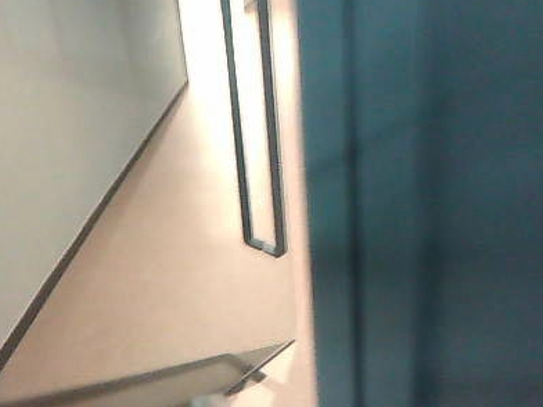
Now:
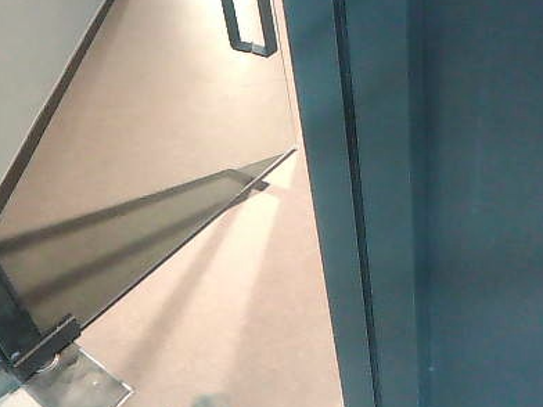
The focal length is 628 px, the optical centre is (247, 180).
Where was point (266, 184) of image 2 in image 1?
[263, 376]
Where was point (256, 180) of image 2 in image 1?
[254, 370]
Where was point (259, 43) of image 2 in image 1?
[271, 243]
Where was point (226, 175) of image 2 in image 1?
[224, 360]
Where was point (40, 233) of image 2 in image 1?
[34, 401]
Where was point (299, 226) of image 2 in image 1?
out of view
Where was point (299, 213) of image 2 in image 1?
out of view
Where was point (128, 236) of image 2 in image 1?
out of view
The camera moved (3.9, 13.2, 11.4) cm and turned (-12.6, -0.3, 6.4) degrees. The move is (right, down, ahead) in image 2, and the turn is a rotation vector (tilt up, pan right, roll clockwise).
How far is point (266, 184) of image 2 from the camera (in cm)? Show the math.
In image 1: (263, 376)
Lens distortion: small
Without the rotation = (263, 376) rotated by (12.6, 0.3, -6.4) degrees = (279, 229)
Disparity in y = 229 - 184 = 45 px
Pixels from centre = 229 - 180 = 49 px
Depth = (focal length * move down - pixels from centre * move ahead) / disparity = (628 * 13.2 - 49 * 11.4) / 45 = (8289.6 - 558.6) / 45 = 7731 / 45 = 171.8 cm
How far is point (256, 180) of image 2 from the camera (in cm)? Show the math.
In image 1: (254, 370)
Lens distortion: small
Without the rotation = (254, 370) rotated by (12.6, 0.3, -6.4) degrees = (270, 225)
Disparity in y = 225 - 180 = 45 px
Pixels from centre = 225 - 180 = 45 px
Depth = (focal length * move down - pixels from centre * move ahead) / disparity = (628 * 13.2 - 45 * 11.4) / 45 = (8289.6 - 513) / 45 = 7776.6 / 45 = 172.8 cm
